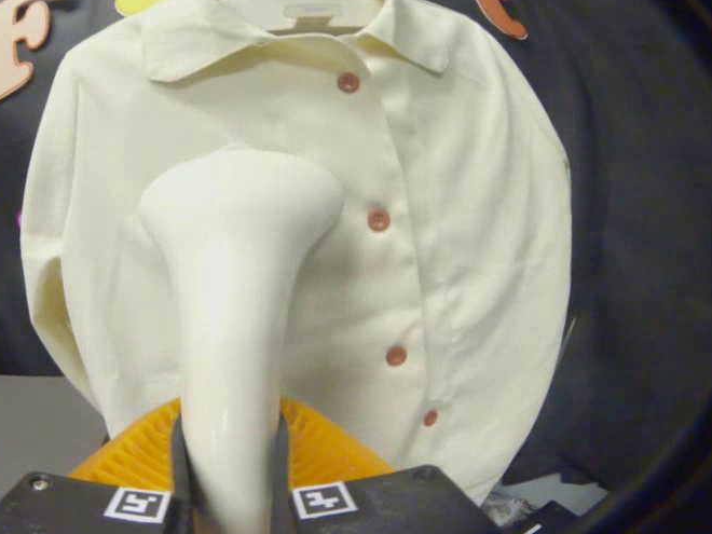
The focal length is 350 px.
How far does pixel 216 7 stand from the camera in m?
0.157

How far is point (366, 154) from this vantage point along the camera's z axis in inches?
8.02

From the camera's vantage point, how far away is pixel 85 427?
216mm

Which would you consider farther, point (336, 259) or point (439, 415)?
point (439, 415)

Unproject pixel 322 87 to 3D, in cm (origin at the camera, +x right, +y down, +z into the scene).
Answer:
(-1.2, -12.4, 19.0)

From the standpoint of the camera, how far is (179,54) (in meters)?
0.158

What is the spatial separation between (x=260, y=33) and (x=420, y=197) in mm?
153

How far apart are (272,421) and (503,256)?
211 millimetres

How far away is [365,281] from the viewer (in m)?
0.213

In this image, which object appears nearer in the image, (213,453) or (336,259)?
(213,453)

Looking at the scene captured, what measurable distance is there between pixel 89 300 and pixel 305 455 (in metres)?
0.163

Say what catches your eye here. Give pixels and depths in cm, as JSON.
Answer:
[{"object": "shirt", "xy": [454, 208], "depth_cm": 23.1}, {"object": "garment steamer", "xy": [233, 284], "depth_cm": 10.3}]

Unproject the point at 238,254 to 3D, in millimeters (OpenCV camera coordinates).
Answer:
(-36, -5, 105)

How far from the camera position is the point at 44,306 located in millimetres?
157

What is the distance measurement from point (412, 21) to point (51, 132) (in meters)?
0.283

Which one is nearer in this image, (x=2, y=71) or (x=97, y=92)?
(x=97, y=92)

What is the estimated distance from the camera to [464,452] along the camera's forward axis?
0.279 meters

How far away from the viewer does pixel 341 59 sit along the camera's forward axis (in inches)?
7.30
